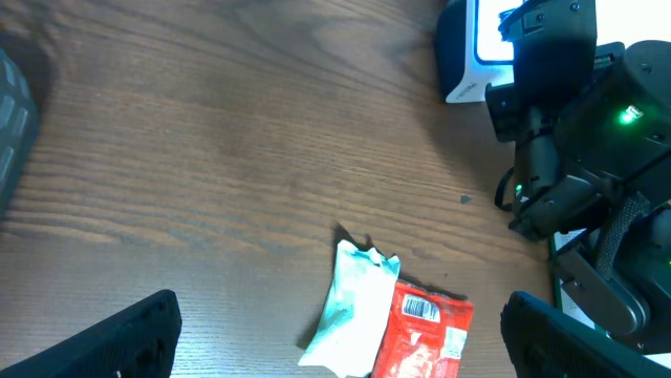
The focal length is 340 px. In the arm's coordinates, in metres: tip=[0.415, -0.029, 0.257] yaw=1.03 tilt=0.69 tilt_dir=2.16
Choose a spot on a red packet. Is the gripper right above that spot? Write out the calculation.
Red packet: pixel (430, 316)
Where the gripper would land: (249, 261)
Error right in the image ≈ 0.188 m
Error up in the image ≈ -0.059 m
Image right, in the arm's axes = (cos(yaw), sin(yaw)) = (cos(1.03), sin(1.03)) = (0.515, 0.857)
Image up, in the arm's axes = (-sin(yaw), cos(yaw)) = (-0.857, 0.515)
Move = error right · image right + error up · image up = 0.188 · (0.515, 0.857) + (-0.059) · (-0.857, 0.515) = (0.147, 0.131) m
New position = tip + move = (0.415, -0.029) + (0.147, 0.131) = (0.562, 0.102) m
Distance to move = √(0.147² + 0.131²) = 0.197 m
Lined up (within 0.02 m)? 0.197 ≥ 0.02, so no
